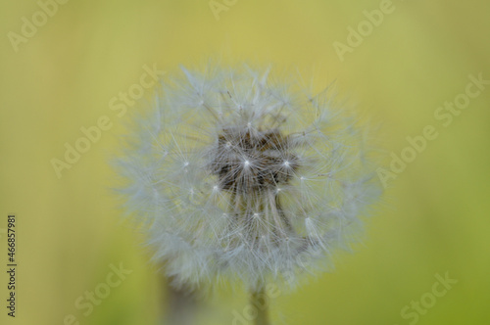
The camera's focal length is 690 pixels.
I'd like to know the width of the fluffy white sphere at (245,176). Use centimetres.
4 cm
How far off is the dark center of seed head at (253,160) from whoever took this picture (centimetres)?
11 cm
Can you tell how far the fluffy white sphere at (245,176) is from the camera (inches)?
4 in
